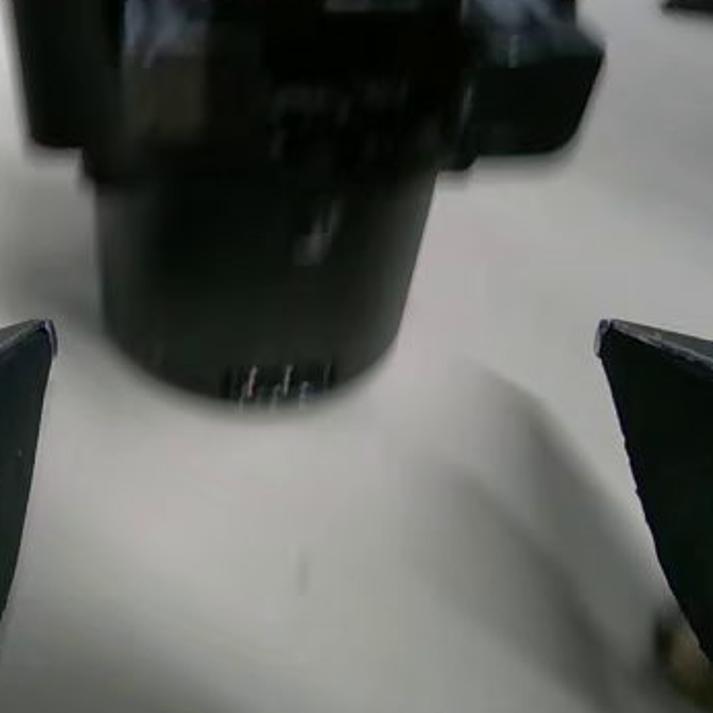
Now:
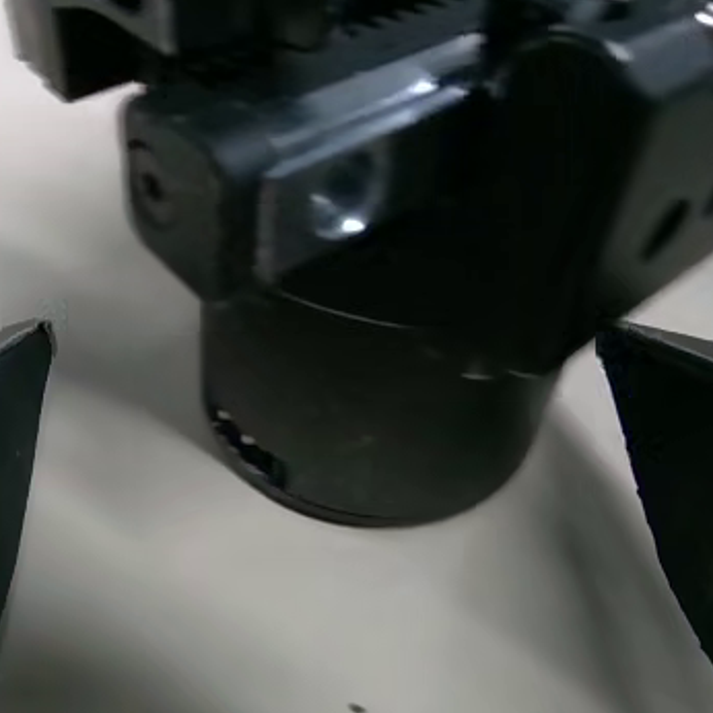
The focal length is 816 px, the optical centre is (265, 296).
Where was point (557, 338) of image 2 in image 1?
moved
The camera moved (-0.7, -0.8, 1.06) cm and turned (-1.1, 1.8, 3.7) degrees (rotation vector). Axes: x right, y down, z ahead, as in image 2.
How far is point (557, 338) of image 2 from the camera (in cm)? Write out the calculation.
In image 1: it moved, so can't triangulate
Depth ≈ 7.6 cm
